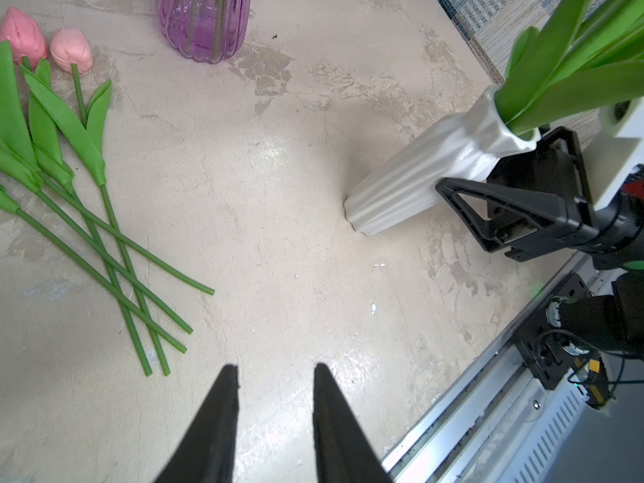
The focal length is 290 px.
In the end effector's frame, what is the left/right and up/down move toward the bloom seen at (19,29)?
Move 23.4 centimeters to the left and 10.8 centimeters up.
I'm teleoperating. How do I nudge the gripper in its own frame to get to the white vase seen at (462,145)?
13.9 centimeters to the right, 3.1 centimeters up and 15.7 centimeters forward to get there.
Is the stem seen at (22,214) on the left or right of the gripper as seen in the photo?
Left, that's it.
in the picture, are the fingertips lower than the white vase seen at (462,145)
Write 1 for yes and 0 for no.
1.
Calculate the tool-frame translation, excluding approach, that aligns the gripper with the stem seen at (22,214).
To center the stem seen at (22,214) on the tool axis, the gripper moves 20.9 centimeters to the left and 2.2 centimeters down.
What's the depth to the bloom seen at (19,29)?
About 26.6 centimeters from the camera.
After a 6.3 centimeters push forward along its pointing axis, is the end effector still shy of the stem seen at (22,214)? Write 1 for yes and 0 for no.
1
